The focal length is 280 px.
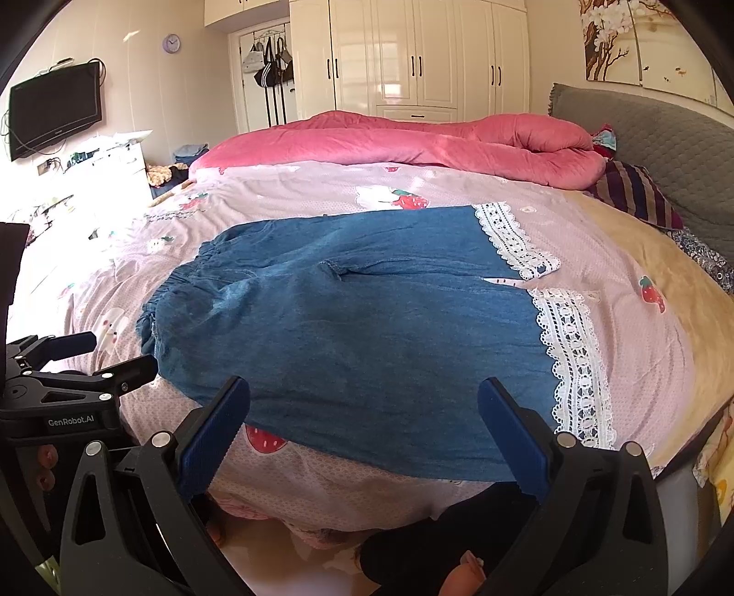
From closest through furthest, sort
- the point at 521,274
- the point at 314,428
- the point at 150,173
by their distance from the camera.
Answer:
the point at 314,428, the point at 521,274, the point at 150,173

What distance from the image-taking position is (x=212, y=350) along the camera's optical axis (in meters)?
0.231

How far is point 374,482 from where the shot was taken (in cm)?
17.8

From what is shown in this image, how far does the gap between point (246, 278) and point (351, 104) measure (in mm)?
2748

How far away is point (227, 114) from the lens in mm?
2563

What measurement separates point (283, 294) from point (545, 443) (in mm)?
261

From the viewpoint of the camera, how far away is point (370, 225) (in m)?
0.424

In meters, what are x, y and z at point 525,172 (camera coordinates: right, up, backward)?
(0.515, 0.414, -0.722)

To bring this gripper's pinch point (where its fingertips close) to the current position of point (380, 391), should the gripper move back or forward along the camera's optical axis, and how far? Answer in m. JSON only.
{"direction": "forward", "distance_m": 0.069}

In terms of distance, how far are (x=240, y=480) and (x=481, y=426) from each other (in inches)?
8.33

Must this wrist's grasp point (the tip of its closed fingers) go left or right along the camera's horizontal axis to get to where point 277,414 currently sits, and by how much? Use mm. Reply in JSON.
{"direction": "left", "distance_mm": 66}

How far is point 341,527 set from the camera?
0.198 metres

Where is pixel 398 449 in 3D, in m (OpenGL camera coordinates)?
(0.024, -0.105, -0.179)

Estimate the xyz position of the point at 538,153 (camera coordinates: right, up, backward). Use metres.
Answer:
(0.677, 0.579, -0.827)

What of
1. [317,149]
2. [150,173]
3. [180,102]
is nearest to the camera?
[317,149]

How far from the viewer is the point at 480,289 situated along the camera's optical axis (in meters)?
0.268

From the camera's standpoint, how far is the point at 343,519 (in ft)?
0.635

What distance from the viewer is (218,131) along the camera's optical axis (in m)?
2.474

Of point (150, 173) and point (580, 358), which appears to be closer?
point (580, 358)

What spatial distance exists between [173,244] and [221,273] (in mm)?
233

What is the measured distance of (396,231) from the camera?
40.0 cm

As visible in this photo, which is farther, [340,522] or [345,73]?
[345,73]

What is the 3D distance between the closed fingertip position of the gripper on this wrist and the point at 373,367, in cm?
8.6

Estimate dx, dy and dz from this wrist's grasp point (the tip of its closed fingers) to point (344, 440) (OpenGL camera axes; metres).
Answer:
(-0.015, -0.061, -0.051)

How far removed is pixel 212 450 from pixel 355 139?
0.880 m

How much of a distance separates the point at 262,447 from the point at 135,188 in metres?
1.899

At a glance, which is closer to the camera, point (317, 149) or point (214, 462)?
point (214, 462)
